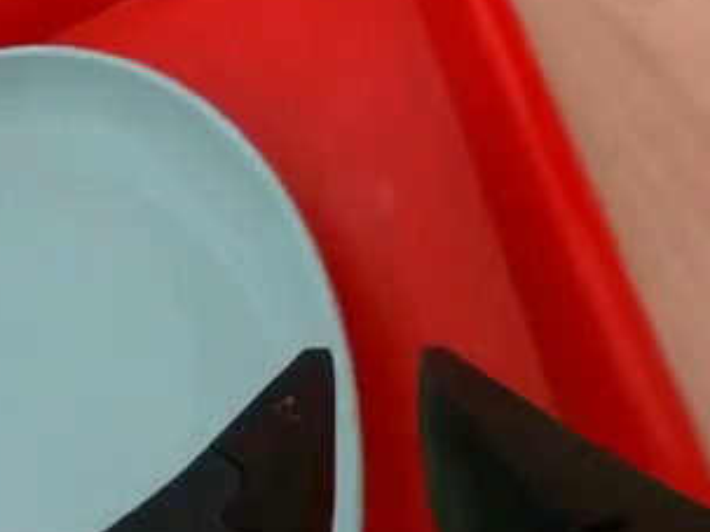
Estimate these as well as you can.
(1) Which of the spot at (554,55) and the spot at (141,26) is the camera farther from?
Solution: spot at (141,26)
(2) Could you estimate how far the spot at (413,338) is from the camera? Answer in inches.
Solution: 7.1
(3) How far does the spot at (158,333) lie from the point of view of this shot? Answer in inches.
Solution: 7.8
(4) The spot at (62,5): less than 13 in from camera? Write 1 for yes and 0 for no.
Solution: 1
